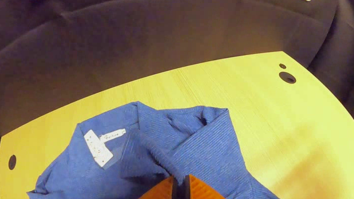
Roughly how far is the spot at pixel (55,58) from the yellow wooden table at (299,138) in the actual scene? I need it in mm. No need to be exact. ~500 mm
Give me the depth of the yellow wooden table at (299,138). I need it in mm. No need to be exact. ~242 mm
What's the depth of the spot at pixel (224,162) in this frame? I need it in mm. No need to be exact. ~202 mm
